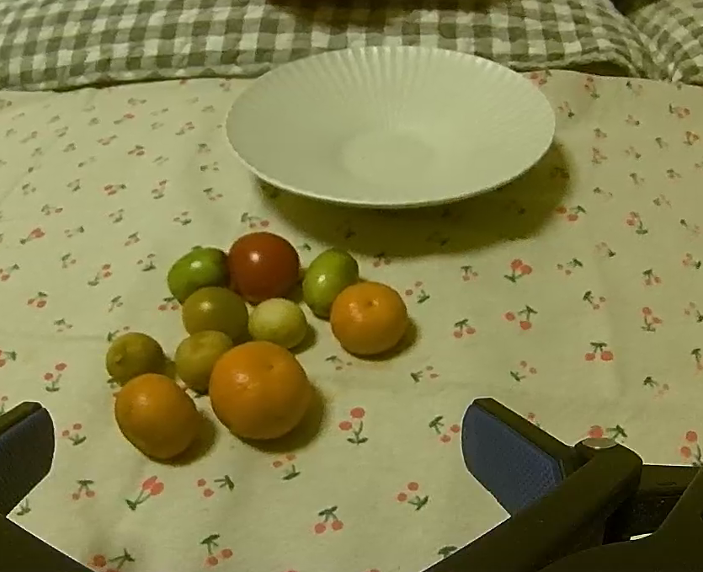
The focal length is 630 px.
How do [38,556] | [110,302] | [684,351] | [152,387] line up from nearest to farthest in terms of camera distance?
[38,556] → [152,387] → [684,351] → [110,302]

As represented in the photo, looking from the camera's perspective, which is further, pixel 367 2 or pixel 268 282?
pixel 367 2

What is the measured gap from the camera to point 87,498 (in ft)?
0.771

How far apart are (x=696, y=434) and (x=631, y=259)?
4.56 inches

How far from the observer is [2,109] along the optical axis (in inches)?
20.38

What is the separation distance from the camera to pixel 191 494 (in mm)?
239

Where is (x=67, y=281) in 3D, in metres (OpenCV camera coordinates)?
(-0.165, -0.001, 0.341)

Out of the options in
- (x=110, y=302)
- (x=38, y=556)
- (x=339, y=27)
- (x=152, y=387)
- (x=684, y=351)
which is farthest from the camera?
(x=339, y=27)

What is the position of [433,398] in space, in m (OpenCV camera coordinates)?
(0.036, 0.049, 0.270)

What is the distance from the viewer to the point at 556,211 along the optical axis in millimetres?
365

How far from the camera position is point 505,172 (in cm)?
34.6

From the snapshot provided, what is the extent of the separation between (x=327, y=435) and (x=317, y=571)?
6.2 centimetres

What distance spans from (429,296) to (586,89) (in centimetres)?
24.9

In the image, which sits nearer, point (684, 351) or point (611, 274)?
point (684, 351)

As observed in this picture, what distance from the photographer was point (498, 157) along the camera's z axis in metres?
0.372

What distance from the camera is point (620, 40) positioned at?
18.80 inches

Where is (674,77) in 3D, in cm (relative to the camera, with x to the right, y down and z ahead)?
(28.6, -17.3, 47.2)

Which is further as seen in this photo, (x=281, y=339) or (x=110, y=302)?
(x=110, y=302)

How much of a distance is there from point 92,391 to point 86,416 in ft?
0.049

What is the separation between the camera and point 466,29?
0.490 meters

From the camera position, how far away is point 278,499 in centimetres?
23.8

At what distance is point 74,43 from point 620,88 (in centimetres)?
48.5

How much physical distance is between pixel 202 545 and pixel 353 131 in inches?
11.76
